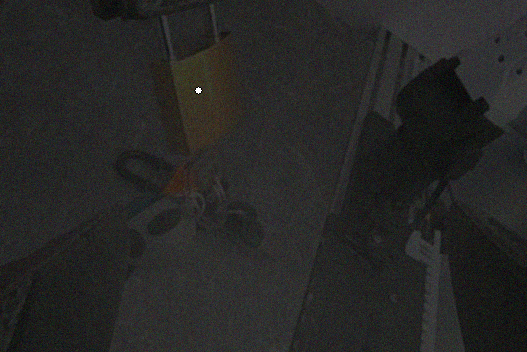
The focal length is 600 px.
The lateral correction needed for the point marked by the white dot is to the left.
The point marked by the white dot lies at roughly 15.8cm from the camera.
